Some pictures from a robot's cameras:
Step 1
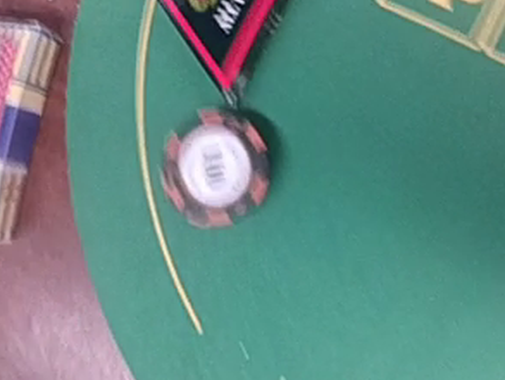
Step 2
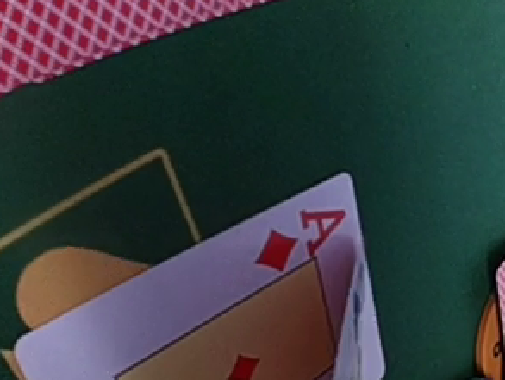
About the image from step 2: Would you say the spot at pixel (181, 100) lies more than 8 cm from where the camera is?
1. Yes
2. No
1
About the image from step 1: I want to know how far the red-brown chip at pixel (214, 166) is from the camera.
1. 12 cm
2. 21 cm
2
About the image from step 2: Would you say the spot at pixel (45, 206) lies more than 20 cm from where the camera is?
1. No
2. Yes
1
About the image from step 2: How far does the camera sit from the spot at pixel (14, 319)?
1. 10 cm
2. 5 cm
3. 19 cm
1
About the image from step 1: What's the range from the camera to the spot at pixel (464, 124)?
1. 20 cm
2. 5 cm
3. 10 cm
1
